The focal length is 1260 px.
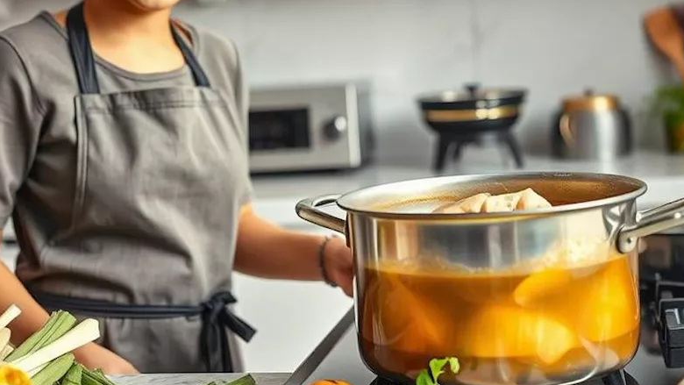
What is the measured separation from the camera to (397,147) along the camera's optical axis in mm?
3092

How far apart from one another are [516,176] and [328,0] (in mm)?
1953

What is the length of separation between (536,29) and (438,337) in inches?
83.8

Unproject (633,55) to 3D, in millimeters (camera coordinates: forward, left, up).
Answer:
(3003, -689, 324)

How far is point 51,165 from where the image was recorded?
1.52 meters

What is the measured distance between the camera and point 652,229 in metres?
0.97

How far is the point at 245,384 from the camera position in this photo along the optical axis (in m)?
1.07

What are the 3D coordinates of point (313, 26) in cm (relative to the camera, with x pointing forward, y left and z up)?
(307, 7, 41)

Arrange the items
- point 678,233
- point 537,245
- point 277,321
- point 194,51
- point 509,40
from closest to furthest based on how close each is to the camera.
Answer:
point 537,245 < point 678,233 < point 194,51 < point 277,321 < point 509,40

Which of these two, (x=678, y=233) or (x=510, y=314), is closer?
(x=510, y=314)

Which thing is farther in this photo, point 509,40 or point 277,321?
point 509,40

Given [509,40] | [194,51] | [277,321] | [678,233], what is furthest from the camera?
[509,40]

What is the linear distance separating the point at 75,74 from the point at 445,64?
1642 mm

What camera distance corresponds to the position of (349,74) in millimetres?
3095

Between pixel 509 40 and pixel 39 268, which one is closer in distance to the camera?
pixel 39 268

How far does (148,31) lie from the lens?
62.5 inches

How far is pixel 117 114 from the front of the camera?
5.07 ft

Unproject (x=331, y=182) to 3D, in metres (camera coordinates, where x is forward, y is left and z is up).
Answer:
(2.73, 0.02, 0.02)

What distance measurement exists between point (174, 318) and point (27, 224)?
22 cm

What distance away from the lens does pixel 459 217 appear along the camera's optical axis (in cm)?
94

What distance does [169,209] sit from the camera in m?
1.58

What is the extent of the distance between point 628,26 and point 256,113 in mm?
919

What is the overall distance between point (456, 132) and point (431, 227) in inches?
69.5
